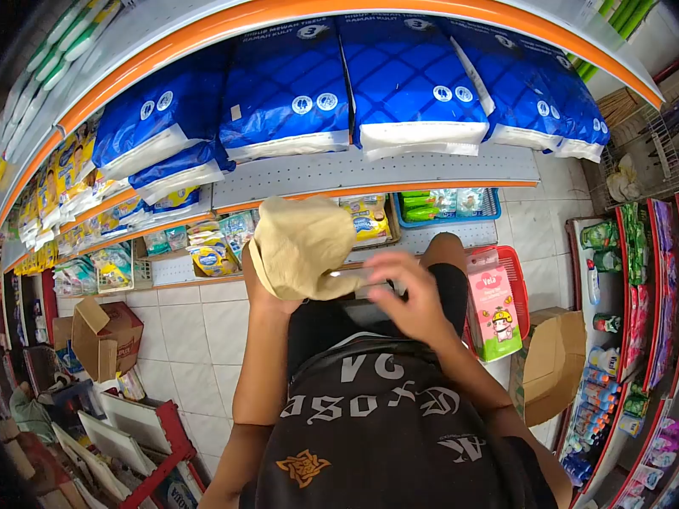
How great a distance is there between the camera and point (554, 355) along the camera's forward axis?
97.7 cm

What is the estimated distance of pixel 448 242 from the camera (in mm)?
720

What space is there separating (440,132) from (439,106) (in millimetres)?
34

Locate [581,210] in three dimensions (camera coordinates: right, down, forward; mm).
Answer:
(1441, -269, 1034)

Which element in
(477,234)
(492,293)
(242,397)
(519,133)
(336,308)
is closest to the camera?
(519,133)

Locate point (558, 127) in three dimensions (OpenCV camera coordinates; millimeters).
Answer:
(328, -195, 251)

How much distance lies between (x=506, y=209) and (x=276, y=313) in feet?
3.96

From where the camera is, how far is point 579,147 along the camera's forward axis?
275 mm

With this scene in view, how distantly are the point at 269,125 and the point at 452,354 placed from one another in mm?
384

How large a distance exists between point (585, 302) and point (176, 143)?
1.68 m

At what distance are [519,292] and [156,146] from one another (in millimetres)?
1121

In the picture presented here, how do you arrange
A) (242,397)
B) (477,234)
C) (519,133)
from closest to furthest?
(519,133)
(242,397)
(477,234)

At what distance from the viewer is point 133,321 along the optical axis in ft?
3.43

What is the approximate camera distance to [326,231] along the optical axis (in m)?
0.30

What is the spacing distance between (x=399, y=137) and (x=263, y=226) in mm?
175

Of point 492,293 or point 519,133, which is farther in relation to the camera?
point 492,293

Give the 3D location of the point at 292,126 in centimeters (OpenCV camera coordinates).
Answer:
(-5.5, -14.7, 27.1)

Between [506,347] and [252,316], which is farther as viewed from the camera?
[506,347]

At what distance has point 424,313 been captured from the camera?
1.013 feet

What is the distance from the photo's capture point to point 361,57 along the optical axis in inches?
10.06

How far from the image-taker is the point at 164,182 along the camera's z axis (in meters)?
0.29

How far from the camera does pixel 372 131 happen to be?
0.840 ft

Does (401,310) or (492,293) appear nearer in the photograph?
(401,310)
